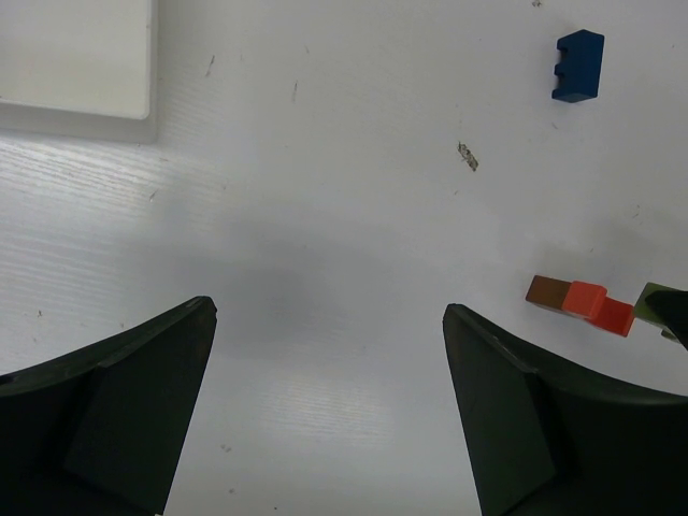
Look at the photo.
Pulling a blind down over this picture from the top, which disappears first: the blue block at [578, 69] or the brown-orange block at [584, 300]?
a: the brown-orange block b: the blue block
b
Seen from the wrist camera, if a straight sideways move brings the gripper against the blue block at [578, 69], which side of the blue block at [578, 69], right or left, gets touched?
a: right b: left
b
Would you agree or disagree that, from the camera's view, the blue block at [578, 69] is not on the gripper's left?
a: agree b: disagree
a
